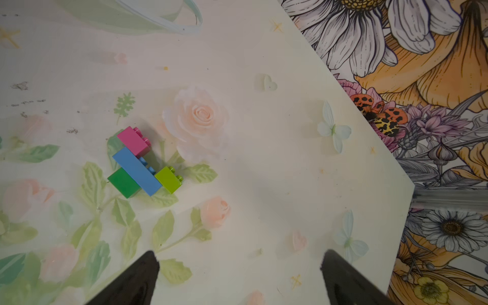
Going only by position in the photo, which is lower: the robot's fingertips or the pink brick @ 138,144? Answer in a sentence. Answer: The robot's fingertips are lower in the photo.
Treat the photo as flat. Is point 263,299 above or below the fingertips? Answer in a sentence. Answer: In the photo, point 263,299 is below the fingertips.
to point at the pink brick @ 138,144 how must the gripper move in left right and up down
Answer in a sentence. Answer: The gripper is lined up with the pink brick @ 138,144 once it moves 0.134 m left and 0.004 m up.
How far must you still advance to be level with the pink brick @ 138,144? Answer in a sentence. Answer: The pink brick @ 138,144 lies ahead of the gripper tips, along the gripper axis, by 0.144 m.
